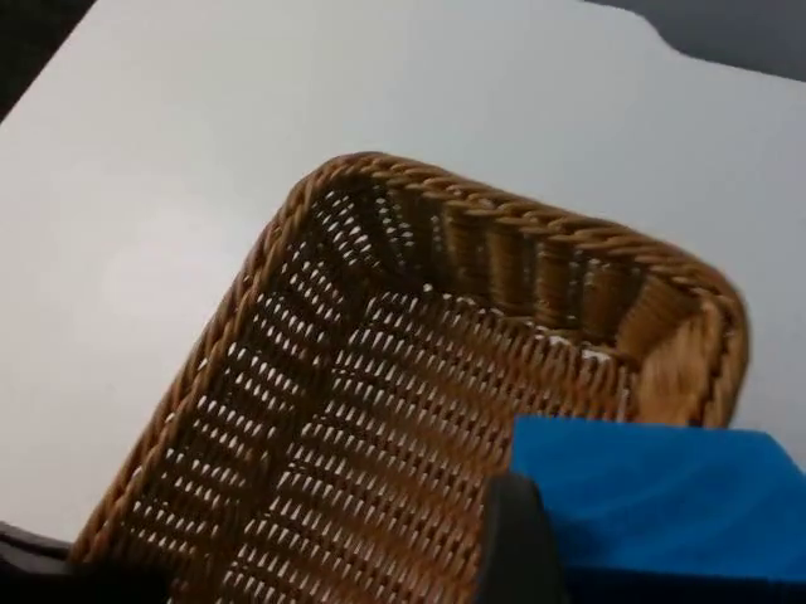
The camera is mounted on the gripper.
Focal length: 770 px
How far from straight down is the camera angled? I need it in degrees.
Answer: 32
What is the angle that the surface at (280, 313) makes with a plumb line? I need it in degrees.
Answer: 4
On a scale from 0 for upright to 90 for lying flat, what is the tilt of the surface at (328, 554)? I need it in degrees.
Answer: 87
